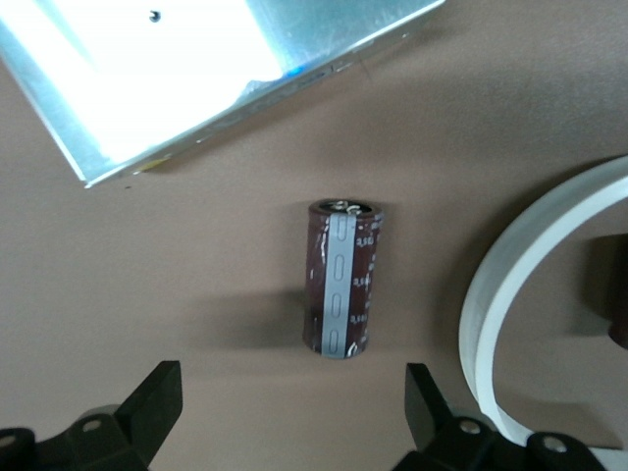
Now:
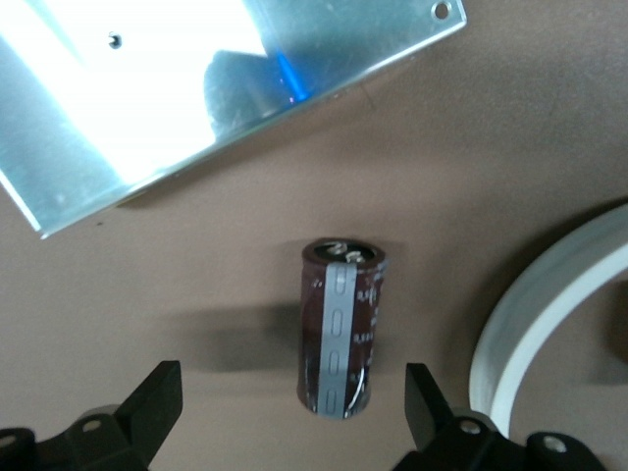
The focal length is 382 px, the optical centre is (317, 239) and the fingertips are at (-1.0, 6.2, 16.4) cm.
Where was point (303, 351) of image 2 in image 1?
[309, 297]
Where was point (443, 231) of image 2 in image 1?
[434, 190]
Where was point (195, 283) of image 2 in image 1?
[213, 243]
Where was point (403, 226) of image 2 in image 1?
[398, 187]
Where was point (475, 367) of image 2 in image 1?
[463, 319]
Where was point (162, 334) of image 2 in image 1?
[181, 309]
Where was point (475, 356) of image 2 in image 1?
[463, 310]
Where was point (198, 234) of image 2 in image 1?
[216, 196]
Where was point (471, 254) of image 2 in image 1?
[460, 212]
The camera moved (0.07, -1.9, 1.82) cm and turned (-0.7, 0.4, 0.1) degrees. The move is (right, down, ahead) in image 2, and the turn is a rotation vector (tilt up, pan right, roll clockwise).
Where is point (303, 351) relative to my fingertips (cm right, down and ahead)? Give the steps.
In image 1: (309, 297)
Lens distortion: small
With the camera's turn undone = (309, 297) rotated by (0.7, -0.4, -0.1) degrees = (306, 292)
Parallax in y = 292 - 351 = -59 px
Pixels from centre = 292 - 239 = 53 px
Depth = (focal length * move down - pixels from centre * move ahead) / parallax = (382 * (-1.9) - 53 * 1.82) / (-59) = (-725.8 - 96.46) / (-59) = -822.26 / (-59) = 13.9 cm
Right of the camera = (x - centre x) * depth / focal length = (303 - 317) * 13.9 / 382 = -0.5 cm
Down from the camera = (y - centre y) * depth / focal length = (351 - 239) * 13.9 / 382 = 4.1 cm
Offset = (right, down, depth) - fingertips = (-0.5, 4.1, 13.9) - (-1.0, 6.2, 16.4) = (0.5, -2.1, -2.5) cm
Would the fingertips close on that exact spot? no
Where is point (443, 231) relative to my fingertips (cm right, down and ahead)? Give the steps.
In image 1: (434, 190)
Lens distortion: small
With the camera's turn undone = (434, 190) rotated by (0.7, -0.4, -0.1) degrees = (431, 185)
Parallax in y = 185 - 231 = -46 px
Pixels from centre = 185 - 239 = -54 px
Depth = (focal length * move down - pixels from centre * move ahead) / parallax = (382 * (-1.9) - (-54) * 1.82) / (-46) = (-725.8 - (-98.28)) / (-46) = -627.52 / (-46) = 13.6 cm
Right of the camera = (x - centre x) * depth / focal length = (443 - 317) * 13.6 / 382 = 4.5 cm
Down from the camera = (y - centre y) * depth / focal length = (231 - 239) * 13.6 / 382 = -0.3 cm
Offset = (right, down, depth) - fingertips = (4.5, -0.3, 13.6) - (-1.0, 6.2, 16.4) = (5.5, -6.5, -2.8) cm
Would the fingertips close on that exact spot? no
